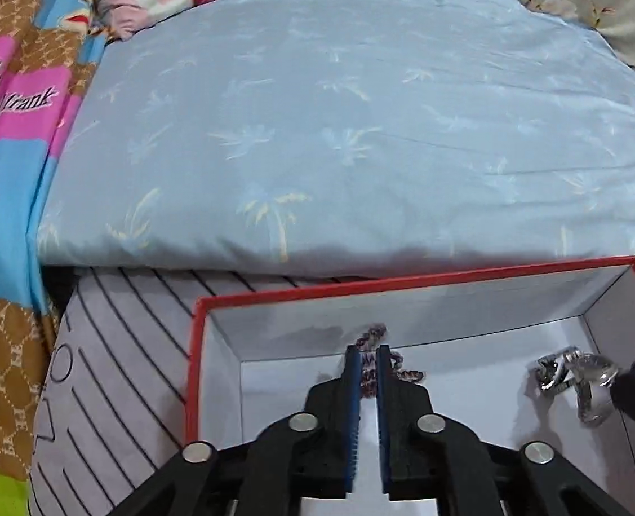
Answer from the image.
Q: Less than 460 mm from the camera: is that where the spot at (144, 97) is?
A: Yep.
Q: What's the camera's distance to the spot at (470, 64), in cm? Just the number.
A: 34.9
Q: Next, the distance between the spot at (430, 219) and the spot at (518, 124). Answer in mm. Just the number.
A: 171
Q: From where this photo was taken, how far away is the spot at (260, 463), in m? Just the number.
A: 0.066
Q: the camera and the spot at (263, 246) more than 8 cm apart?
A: Yep.
